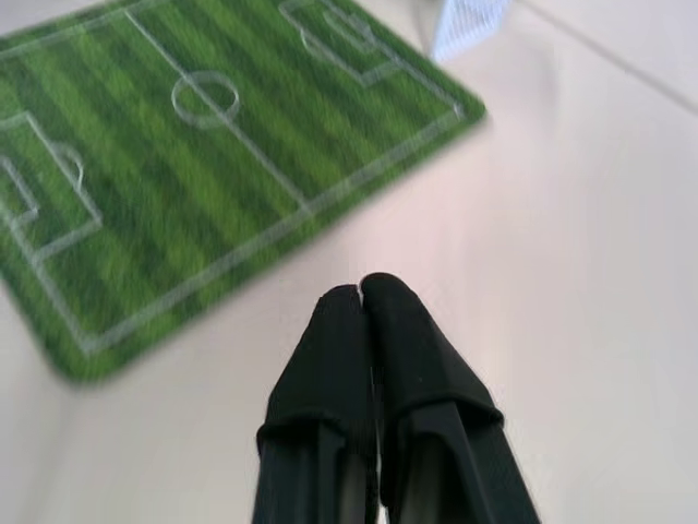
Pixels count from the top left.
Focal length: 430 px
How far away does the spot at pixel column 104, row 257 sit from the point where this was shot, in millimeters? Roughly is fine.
165 millimetres
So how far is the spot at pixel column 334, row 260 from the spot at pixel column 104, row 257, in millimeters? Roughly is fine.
89 millimetres
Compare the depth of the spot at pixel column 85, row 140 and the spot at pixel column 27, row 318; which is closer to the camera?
The spot at pixel column 27, row 318
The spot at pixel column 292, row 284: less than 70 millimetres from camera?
Nope
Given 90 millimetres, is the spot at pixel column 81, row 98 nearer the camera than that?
Nope
